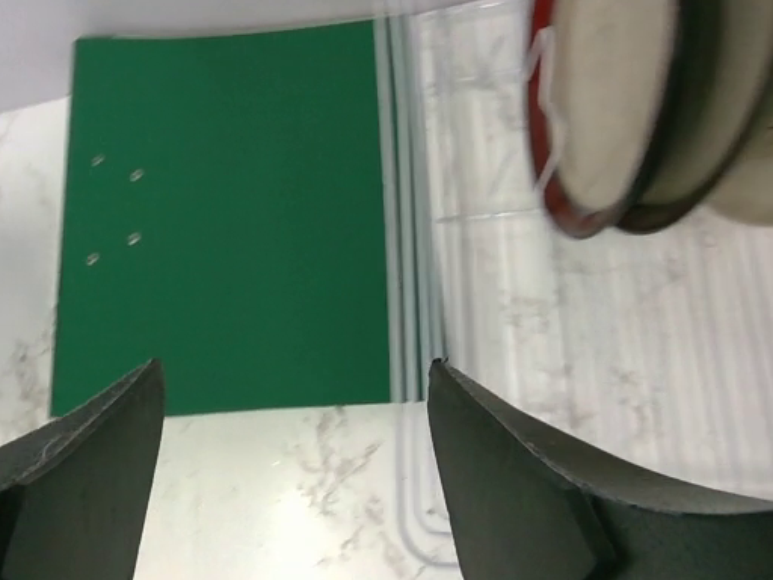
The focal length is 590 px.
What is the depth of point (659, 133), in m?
0.254
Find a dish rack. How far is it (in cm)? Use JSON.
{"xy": [642, 345], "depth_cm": 37.9}
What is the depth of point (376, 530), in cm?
40.4
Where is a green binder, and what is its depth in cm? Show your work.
Pixel: (222, 257)
Opposite edges: (64, 226), (382, 214)
Apparent size = √((382 − 64)² + (226 − 214)²) = 318 px
Actual size ≈ 24.4 cm
Distance from the camera = focal length × actual size ÷ apparent size = 590 × 24.4 ÷ 318 = 45.3 cm
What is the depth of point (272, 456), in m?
0.439
